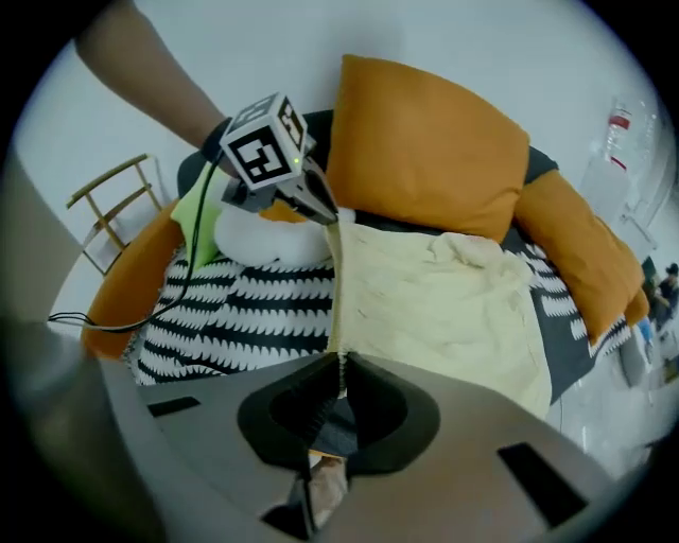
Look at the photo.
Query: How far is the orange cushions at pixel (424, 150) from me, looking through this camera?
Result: 25.8 centimetres.
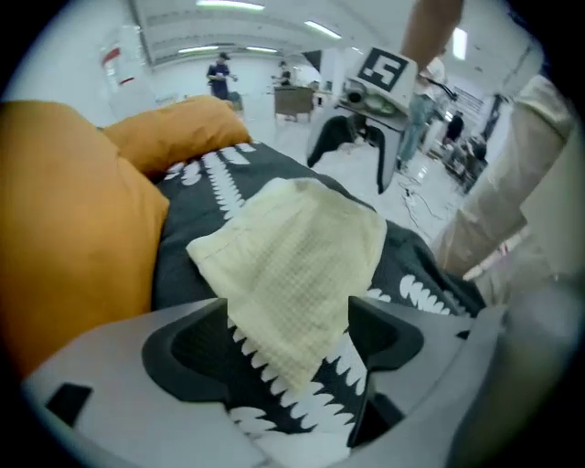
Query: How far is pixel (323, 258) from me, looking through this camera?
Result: 18.1 centimetres.
